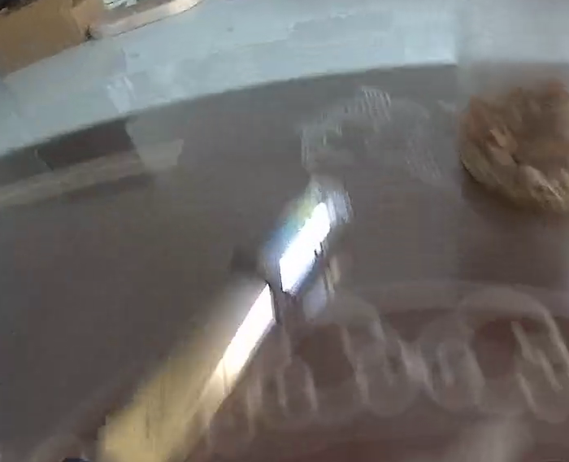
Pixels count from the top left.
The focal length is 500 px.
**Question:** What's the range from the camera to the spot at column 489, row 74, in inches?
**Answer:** Approximately 8.1 inches.

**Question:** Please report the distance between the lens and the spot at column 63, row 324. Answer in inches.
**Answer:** Approximately 8.8 inches.

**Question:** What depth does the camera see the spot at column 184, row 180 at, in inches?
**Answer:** Approximately 10.9 inches.

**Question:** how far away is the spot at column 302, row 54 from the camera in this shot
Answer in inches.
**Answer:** Approximately 63.3 inches.

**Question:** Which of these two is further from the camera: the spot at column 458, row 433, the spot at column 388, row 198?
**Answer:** The spot at column 388, row 198.

